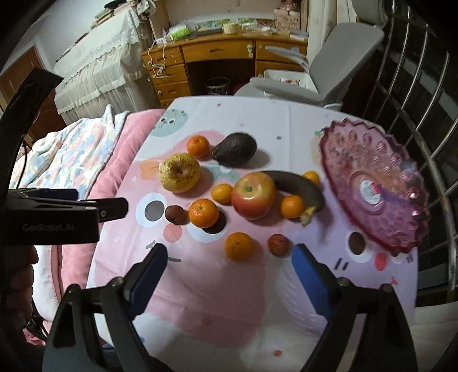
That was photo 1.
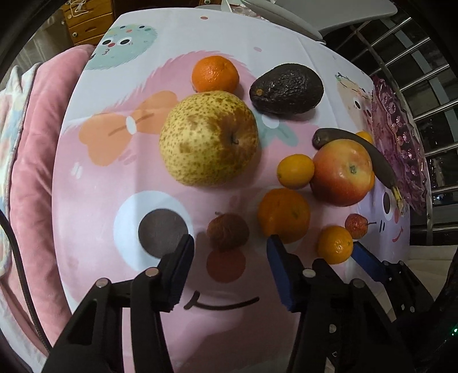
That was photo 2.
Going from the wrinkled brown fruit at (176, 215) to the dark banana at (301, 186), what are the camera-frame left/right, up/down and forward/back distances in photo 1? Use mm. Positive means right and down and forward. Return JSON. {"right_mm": 187, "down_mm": -43, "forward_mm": -28}
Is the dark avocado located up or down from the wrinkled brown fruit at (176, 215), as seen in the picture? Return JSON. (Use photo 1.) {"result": "up"}
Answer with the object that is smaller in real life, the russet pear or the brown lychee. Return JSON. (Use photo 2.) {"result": "brown lychee"}
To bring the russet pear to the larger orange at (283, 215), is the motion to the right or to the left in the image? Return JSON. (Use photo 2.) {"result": "right"}
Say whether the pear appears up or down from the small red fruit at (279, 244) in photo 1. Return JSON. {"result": "up"}
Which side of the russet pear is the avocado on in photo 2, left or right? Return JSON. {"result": "right"}
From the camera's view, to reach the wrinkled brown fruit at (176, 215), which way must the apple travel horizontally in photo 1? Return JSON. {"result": "left"}
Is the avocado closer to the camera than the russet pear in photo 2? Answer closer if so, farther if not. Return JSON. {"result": "farther"}
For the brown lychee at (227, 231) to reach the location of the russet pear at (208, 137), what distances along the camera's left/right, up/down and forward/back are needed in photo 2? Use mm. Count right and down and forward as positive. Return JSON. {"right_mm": -10, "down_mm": -56, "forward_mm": -33}
